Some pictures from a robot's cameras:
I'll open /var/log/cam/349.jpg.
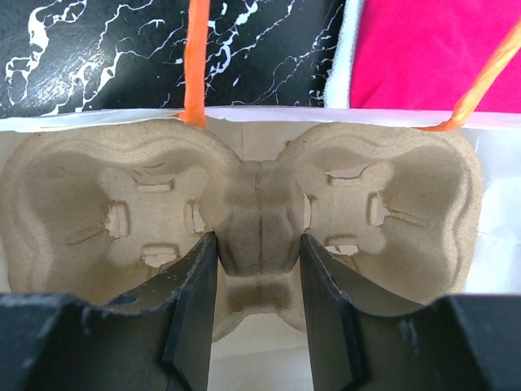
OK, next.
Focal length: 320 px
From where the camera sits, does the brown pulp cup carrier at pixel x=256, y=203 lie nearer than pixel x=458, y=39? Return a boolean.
true
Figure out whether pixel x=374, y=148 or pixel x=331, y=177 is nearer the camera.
pixel x=374, y=148
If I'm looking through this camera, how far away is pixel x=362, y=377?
~0.061m
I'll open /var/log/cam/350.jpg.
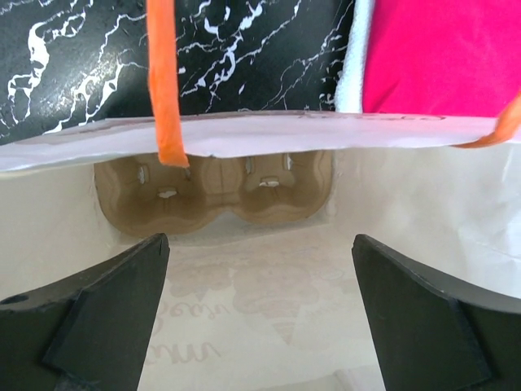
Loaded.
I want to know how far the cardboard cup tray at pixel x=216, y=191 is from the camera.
~0.303m
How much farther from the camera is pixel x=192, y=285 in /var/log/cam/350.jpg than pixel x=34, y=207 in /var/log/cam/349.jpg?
0.105m
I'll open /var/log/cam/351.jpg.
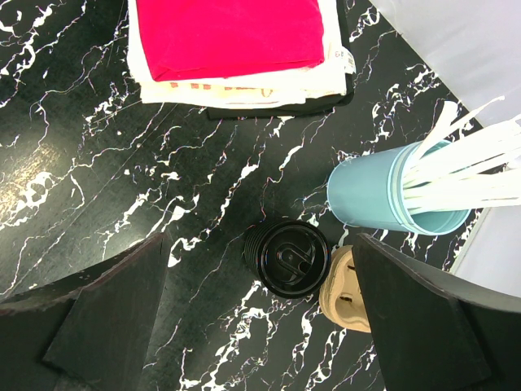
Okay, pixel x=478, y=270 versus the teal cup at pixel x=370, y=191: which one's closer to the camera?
the teal cup at pixel x=370, y=191
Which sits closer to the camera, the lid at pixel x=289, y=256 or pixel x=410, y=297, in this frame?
pixel x=410, y=297
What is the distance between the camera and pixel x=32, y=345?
~0.062m
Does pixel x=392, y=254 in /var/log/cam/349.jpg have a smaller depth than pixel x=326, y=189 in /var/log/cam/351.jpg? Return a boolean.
true
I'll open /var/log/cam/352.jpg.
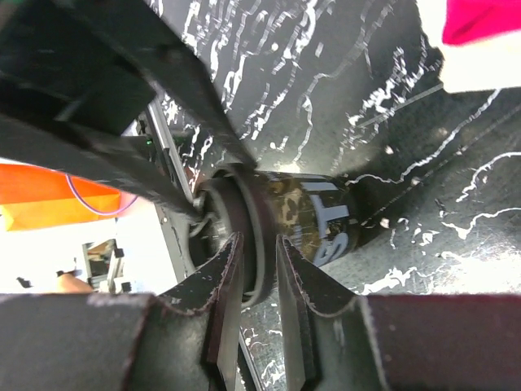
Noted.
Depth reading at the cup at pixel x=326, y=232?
~0.199m
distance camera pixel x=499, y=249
~0.163m
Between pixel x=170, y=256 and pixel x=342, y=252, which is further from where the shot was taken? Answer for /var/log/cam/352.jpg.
pixel x=170, y=256
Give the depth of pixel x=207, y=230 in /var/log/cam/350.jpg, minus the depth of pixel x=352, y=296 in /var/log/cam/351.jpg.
-0.126m
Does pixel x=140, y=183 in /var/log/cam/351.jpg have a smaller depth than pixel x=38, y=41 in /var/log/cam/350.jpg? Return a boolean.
false
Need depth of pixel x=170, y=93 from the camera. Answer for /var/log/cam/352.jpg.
~0.154m
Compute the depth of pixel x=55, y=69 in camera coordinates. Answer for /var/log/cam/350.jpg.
~0.282m
